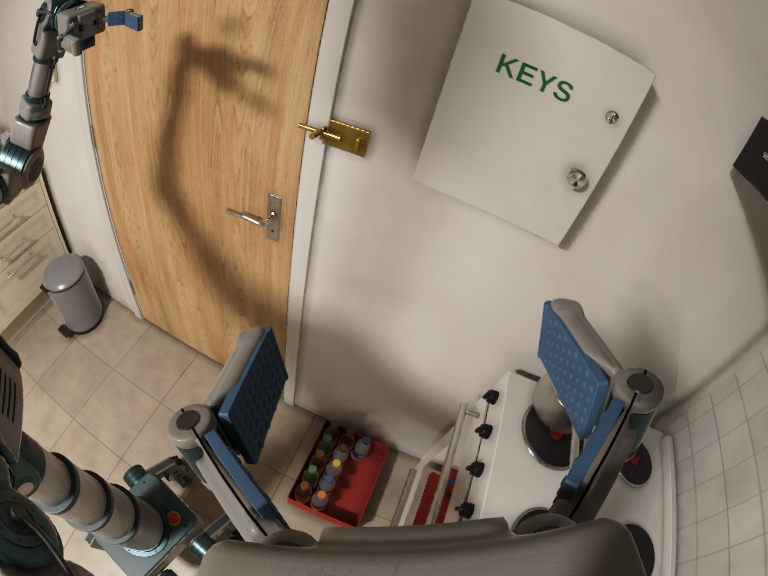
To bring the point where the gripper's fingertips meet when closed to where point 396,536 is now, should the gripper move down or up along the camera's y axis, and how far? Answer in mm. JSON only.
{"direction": "down", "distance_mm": 21}

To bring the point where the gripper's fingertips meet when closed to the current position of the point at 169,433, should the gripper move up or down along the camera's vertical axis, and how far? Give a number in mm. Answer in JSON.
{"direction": "down", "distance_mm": 21}

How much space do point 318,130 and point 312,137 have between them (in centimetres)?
2.5

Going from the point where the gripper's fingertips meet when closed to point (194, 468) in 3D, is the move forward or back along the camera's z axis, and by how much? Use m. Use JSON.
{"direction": "back", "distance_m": 0.043}

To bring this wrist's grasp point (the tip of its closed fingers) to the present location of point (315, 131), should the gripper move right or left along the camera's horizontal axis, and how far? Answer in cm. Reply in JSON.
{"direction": "left", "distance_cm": 14.9}

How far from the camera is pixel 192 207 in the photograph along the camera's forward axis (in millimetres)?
1055

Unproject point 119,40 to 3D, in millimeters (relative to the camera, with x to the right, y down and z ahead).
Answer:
(-746, -698, 725)

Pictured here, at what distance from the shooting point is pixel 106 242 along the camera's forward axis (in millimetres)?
1404

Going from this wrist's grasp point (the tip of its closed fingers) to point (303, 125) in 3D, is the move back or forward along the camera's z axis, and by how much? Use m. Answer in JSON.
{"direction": "forward", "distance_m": 0.601}

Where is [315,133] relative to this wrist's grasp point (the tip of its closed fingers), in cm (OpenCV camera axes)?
(-14.8, -33.1, 58.1)

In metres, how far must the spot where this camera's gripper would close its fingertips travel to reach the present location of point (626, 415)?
0.08

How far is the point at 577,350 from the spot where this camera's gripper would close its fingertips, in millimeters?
59

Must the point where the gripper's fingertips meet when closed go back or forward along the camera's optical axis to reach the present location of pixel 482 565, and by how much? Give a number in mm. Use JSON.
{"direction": "back", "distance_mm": 93}

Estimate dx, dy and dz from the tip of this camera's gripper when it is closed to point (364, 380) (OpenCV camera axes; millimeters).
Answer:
(-79, 310, 1190)

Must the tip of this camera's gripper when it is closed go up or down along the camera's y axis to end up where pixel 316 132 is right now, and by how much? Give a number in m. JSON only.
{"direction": "up", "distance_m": 0.335}

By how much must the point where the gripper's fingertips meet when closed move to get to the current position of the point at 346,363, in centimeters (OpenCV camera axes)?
(-13.9, 24.2, 115.7)

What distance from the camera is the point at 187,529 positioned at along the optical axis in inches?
34.31

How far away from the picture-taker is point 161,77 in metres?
0.78

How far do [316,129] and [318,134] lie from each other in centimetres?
1.9

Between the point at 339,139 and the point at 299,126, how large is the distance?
0.313 feet
